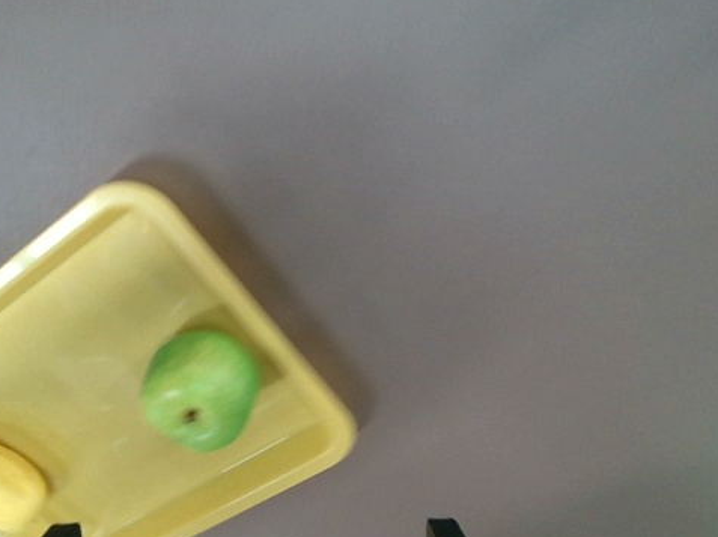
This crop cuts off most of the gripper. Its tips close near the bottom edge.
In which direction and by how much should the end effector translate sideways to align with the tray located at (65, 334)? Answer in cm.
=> 15.6 cm to the left
